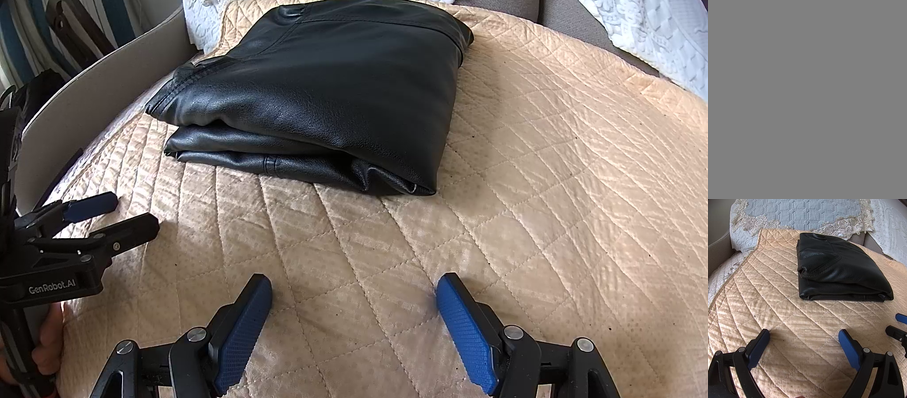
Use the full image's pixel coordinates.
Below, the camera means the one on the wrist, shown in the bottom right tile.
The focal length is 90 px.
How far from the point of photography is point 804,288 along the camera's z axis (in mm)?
139

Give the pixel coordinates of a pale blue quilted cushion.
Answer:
[801, 212]

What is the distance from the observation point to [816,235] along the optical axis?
22.1 cm

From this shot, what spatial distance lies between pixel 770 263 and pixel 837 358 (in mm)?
246

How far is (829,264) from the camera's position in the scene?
0.423 feet

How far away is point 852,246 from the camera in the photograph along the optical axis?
0.225 meters

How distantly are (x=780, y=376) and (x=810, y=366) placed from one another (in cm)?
3.4

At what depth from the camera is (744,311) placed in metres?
0.119

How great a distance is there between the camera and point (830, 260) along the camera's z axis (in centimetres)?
13.1

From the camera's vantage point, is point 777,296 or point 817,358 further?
point 777,296

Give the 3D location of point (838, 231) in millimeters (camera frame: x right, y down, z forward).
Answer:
(136, -295, 322)

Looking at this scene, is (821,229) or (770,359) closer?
(770,359)

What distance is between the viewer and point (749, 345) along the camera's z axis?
68 millimetres

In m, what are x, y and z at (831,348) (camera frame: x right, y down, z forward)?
(0.028, 0.058, 0.098)

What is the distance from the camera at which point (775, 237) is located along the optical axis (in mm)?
295

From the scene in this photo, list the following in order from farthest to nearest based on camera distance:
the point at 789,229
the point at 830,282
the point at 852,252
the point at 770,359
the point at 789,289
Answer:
the point at 789,229 → the point at 852,252 → the point at 789,289 → the point at 830,282 → the point at 770,359

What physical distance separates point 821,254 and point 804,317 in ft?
0.331

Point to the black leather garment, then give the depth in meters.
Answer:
(837, 270), 0.127 meters

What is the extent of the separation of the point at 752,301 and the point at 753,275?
8.1 cm

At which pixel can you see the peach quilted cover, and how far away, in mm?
[777, 306], 135 mm
